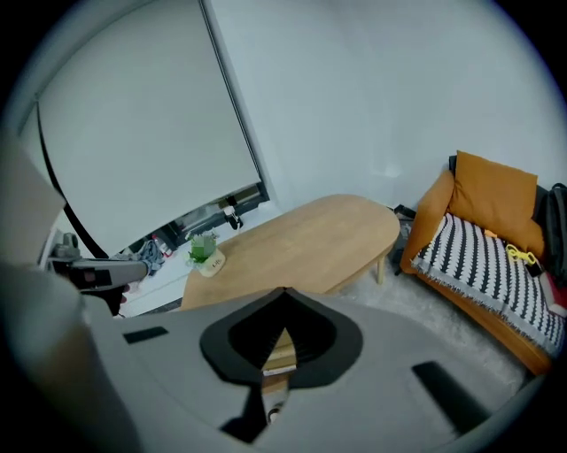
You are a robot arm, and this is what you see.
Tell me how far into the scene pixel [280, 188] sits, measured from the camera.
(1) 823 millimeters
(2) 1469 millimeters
1
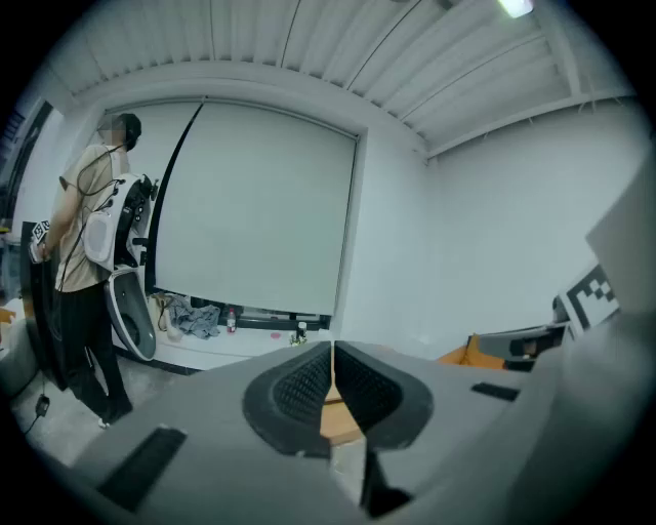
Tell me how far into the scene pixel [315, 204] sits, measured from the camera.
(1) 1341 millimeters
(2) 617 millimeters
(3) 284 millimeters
1
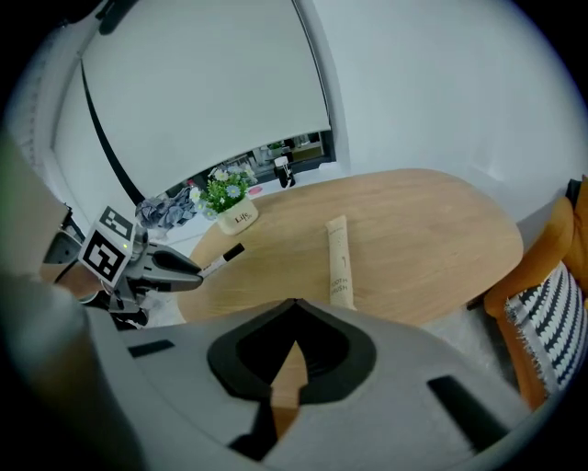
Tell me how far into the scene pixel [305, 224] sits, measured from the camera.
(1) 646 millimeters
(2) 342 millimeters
2
